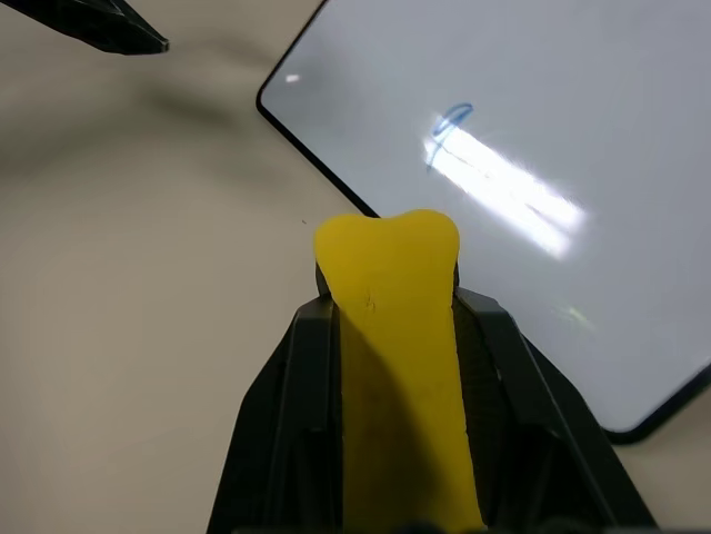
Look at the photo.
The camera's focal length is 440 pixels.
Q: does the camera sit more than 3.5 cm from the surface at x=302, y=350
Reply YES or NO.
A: YES
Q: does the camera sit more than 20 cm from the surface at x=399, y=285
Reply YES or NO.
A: NO
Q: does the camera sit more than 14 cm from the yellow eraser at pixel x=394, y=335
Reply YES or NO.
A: NO
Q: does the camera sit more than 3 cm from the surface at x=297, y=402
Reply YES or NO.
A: YES
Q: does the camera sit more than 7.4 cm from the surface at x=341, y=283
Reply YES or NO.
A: YES
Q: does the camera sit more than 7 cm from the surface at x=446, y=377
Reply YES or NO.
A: YES
